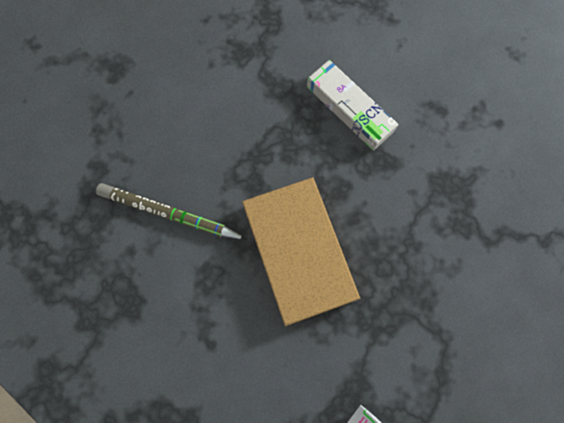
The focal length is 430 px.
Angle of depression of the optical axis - 77 degrees
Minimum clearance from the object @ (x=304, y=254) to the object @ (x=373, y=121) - 5.3 centimeters
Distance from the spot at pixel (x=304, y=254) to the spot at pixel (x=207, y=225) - 7.3 centimeters
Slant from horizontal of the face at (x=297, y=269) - 0 degrees
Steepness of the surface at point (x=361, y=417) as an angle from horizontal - 60 degrees
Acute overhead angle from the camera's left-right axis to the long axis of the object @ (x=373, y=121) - 47 degrees
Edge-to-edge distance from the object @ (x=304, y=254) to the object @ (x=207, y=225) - 0.5 centimeters
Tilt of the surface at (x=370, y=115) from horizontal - 0 degrees
